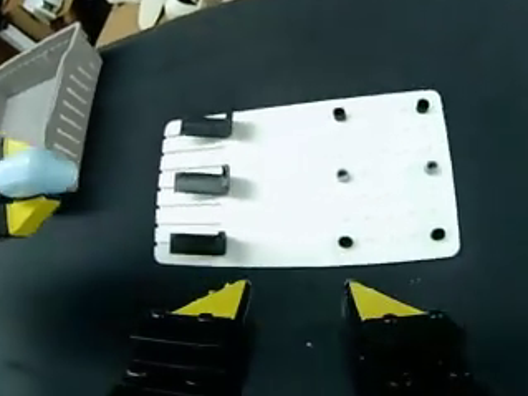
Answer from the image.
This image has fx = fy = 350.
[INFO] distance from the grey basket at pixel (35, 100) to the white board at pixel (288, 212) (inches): 20.9
